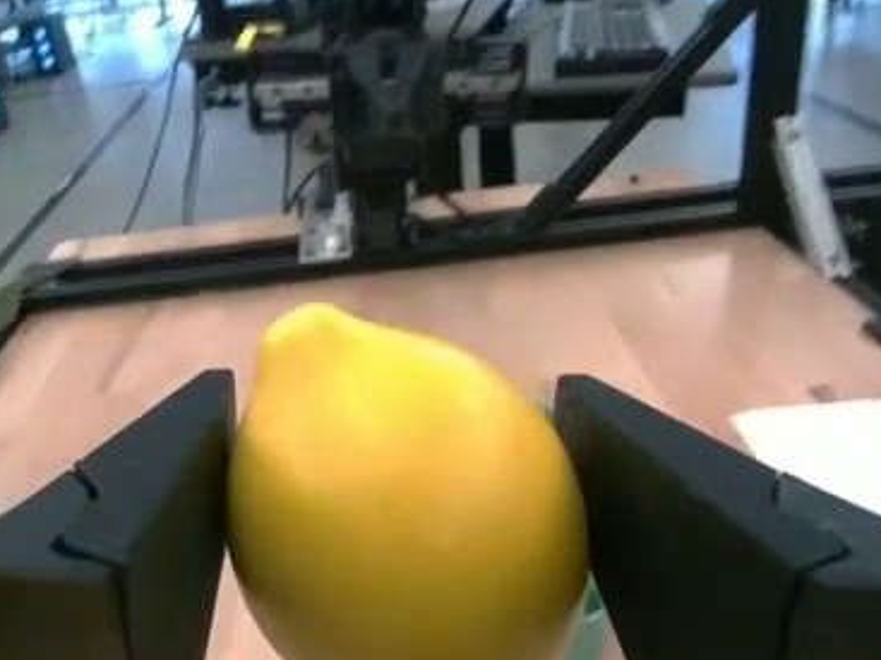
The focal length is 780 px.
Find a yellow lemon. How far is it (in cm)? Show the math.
Pixel: (404, 490)
Edge pixels: (229, 504), (582, 504)
Apparent size = 582 - 229 = 353 px
Physical size ≈ 4.1 cm
Distance = focal length · physical size / apparent size = 780 · 4.1 / 353 = 9.1 cm
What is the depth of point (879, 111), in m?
3.240
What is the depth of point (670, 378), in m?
0.550
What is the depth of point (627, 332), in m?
0.606
